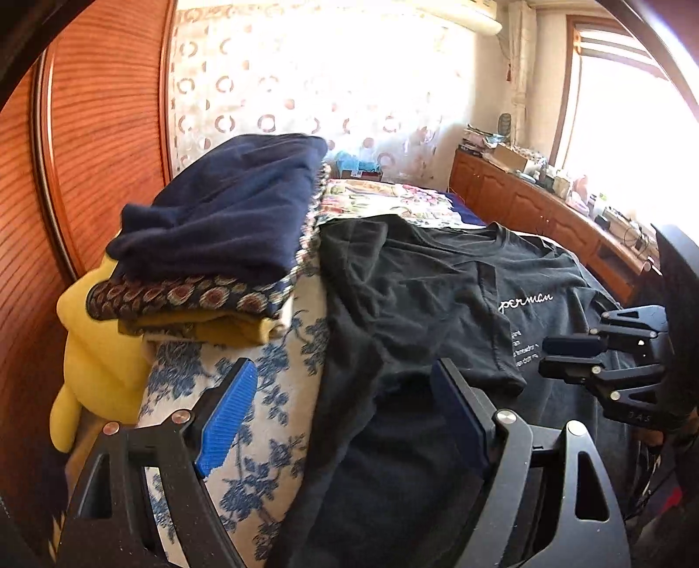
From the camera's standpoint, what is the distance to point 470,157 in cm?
171.0

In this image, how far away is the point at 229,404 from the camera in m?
0.08

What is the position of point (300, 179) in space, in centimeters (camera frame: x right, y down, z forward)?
(-3.5, -9.6, 20.8)

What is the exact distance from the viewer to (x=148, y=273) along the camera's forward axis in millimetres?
147

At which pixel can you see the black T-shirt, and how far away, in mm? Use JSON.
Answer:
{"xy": [415, 284], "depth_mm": 255}

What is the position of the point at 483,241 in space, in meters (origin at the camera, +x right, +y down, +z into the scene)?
(0.214, -0.081, 0.362)

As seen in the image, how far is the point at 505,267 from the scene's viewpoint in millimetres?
317

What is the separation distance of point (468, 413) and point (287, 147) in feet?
0.89

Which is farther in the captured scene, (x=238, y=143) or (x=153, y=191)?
(x=153, y=191)

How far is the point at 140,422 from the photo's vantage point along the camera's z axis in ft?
0.41

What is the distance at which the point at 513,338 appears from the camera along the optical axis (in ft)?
0.71

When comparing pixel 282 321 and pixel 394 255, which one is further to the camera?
pixel 394 255

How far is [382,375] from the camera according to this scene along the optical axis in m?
0.17

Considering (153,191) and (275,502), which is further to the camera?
(153,191)

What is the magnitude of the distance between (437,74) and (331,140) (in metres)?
1.00

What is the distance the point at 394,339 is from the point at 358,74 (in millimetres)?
1965

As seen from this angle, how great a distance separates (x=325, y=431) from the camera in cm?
14.3

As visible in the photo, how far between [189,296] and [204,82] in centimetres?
200.3

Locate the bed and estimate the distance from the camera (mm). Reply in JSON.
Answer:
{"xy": [262, 437], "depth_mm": 139}
